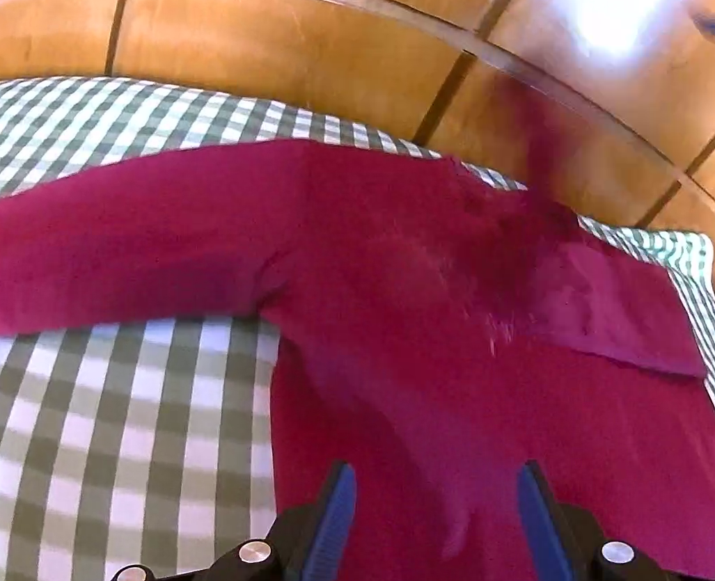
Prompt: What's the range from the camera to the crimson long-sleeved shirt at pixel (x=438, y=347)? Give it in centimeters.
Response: 22.2

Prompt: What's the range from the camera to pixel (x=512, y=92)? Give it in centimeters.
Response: 45.8

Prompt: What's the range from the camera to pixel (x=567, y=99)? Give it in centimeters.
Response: 45.7

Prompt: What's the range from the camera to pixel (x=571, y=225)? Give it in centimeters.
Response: 38.9

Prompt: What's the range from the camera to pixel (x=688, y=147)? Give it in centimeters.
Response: 47.5

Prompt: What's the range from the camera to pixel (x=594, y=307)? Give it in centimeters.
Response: 30.3

